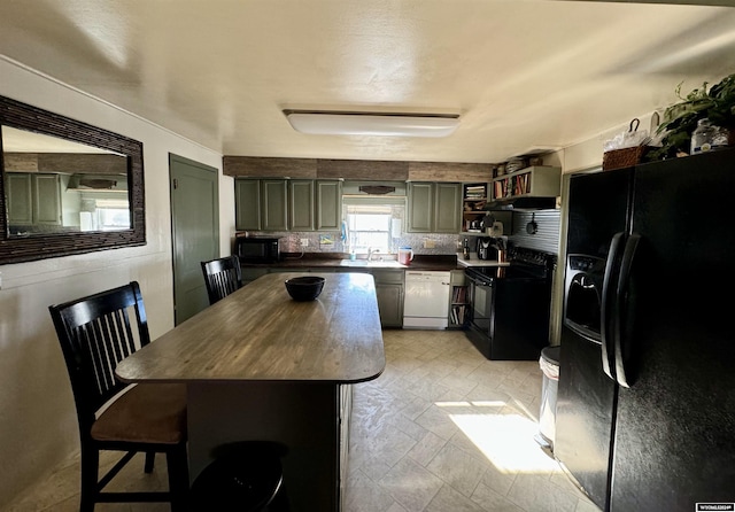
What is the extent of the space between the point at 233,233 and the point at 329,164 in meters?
1.60

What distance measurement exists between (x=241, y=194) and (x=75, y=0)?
3.27m

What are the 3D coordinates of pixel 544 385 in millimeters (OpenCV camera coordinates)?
(1191, 867, 2137)

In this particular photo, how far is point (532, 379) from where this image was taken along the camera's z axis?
295 centimetres

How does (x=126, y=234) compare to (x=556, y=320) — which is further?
(x=556, y=320)

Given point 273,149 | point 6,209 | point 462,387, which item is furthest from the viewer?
point 273,149

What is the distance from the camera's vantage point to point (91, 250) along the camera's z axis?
202 centimetres

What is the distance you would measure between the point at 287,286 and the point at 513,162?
10.2 ft

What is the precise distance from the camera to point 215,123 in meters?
2.58

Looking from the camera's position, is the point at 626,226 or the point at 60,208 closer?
the point at 626,226

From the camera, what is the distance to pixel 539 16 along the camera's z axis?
116 centimetres

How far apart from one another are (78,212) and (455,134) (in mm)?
2777

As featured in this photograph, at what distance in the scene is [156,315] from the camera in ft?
8.77

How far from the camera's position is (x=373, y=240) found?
4734 mm

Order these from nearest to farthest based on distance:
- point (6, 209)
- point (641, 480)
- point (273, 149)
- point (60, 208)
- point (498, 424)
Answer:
1. point (641, 480)
2. point (6, 209)
3. point (60, 208)
4. point (498, 424)
5. point (273, 149)

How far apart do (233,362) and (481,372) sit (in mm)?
2604

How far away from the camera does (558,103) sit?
2.02 m

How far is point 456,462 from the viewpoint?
1.92m

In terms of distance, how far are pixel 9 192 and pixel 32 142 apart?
299 mm

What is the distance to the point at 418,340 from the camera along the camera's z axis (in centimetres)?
384

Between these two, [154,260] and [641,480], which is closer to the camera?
[641,480]

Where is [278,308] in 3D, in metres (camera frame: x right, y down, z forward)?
(-0.51, 0.30, 1.82)

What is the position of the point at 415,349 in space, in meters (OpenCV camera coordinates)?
(0.54, 1.05, 3.57)
